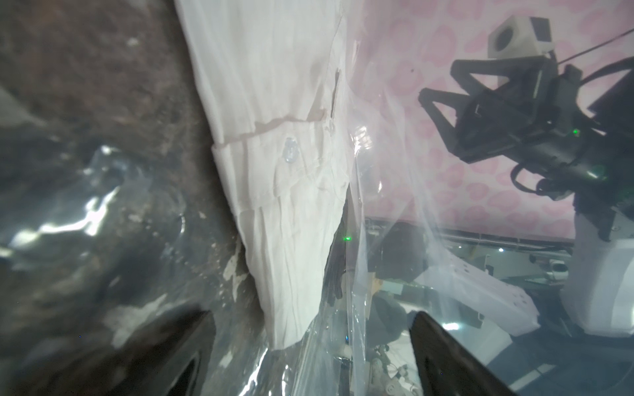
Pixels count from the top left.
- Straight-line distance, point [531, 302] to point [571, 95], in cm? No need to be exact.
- It comes to 38 cm.
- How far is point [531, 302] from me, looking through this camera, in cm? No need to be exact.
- It's roughly 41 cm from the lens.
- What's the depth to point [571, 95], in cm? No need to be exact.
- 20 cm, roughly.
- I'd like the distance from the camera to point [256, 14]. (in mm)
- Point [256, 14] sits about 86 mm away.
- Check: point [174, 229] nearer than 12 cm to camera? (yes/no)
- yes
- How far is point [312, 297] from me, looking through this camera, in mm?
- It's about 162 mm away.
